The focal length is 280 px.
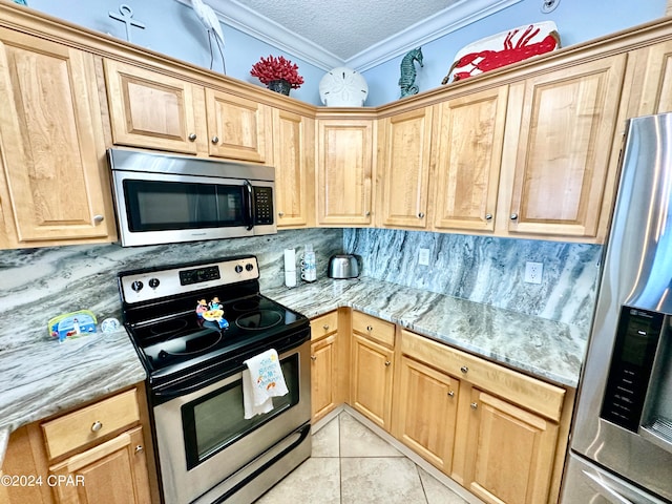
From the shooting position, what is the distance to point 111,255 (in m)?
1.45

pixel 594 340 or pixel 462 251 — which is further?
pixel 462 251

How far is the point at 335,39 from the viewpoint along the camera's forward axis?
2006 mm

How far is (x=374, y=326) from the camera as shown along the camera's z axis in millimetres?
1768

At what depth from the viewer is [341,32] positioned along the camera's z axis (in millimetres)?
1923

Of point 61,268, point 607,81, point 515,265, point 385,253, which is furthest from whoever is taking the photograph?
point 385,253

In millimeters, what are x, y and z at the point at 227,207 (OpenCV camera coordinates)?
(-578, -237, 1486)

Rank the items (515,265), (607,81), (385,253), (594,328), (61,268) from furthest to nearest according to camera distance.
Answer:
(385,253), (515,265), (61,268), (607,81), (594,328)

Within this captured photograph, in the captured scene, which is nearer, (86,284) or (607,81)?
(607,81)

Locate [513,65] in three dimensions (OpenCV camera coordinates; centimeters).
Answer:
(83, -87, 130)

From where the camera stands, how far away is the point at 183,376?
1.12 metres

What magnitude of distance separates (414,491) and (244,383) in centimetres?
115

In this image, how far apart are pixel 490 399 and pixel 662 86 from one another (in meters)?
1.39

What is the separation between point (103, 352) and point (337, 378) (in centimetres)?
136

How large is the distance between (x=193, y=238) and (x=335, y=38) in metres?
1.73

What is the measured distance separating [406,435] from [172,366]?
142 centimetres

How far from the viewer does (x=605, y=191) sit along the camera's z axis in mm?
1141

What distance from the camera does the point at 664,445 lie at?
0.82m

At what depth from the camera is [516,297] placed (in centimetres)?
167

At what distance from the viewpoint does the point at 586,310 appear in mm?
1440

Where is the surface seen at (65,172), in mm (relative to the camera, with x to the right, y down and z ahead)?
(-1063, -312, 1099)

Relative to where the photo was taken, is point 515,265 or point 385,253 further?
point 385,253

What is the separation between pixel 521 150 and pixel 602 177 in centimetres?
33
